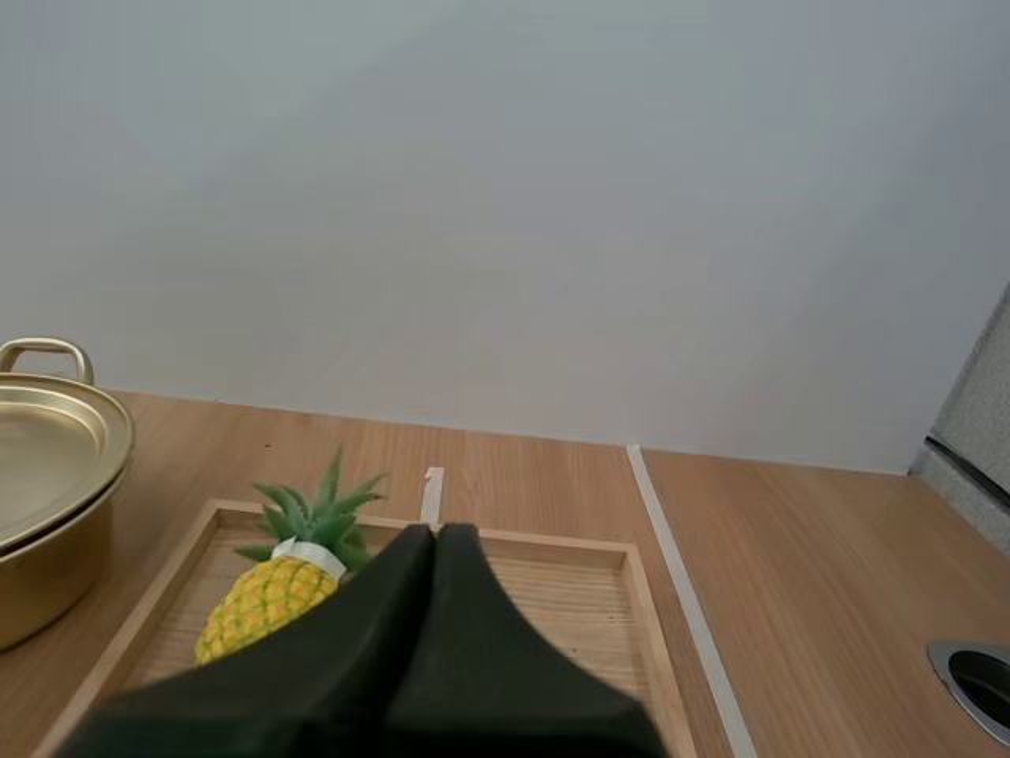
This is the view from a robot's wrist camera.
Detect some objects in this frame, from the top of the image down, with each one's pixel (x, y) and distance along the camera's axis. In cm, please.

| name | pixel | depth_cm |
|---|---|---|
| gold metal pot | [67, 447] | 31.1 |
| yellow toy pineapple | [321, 542] | 29.9 |
| wooden tray | [592, 600] | 35.3 |

